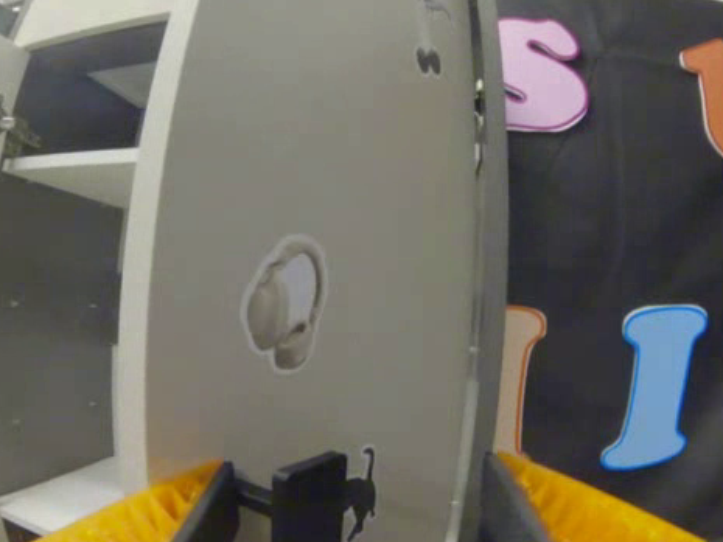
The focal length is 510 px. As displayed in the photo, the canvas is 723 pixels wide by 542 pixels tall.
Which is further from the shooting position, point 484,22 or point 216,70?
point 484,22

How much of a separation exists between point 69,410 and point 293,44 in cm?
60.9

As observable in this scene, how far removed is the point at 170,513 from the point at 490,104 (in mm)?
345

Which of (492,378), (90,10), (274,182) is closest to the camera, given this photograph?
(274,182)

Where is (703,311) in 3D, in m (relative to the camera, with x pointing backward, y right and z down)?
(-0.654, 0.544, 0.077)

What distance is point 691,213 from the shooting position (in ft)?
2.157

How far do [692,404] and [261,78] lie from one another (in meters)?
0.829

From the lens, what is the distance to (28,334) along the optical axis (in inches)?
19.34

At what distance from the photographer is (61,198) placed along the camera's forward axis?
53.7 cm

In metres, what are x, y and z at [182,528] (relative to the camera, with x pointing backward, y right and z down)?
(-0.104, -0.044, 0.074)

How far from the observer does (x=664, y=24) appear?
2.180ft

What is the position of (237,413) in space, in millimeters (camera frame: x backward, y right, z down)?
(-159, -42, 56)

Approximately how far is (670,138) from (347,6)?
2.237 feet

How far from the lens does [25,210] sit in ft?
1.569

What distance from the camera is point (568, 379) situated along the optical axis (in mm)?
688

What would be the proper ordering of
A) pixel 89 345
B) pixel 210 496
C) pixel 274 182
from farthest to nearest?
1. pixel 89 345
2. pixel 274 182
3. pixel 210 496

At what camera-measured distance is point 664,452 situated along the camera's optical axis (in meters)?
0.667

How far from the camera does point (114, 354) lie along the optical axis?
660 millimetres

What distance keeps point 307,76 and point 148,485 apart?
180mm

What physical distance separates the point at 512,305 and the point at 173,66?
63.7cm

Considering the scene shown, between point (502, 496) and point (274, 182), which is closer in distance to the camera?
point (502, 496)

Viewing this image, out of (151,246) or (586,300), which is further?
(586,300)

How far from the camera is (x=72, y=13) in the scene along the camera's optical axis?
412mm
